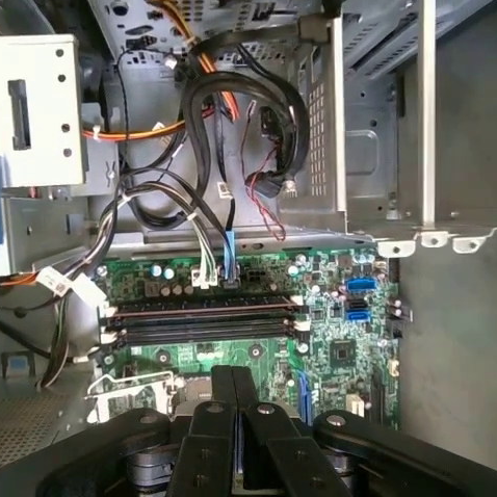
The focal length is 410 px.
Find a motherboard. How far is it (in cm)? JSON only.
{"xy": [311, 319], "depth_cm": 33.3}
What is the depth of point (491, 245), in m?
0.234
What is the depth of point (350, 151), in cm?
33.5
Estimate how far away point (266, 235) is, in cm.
33.7
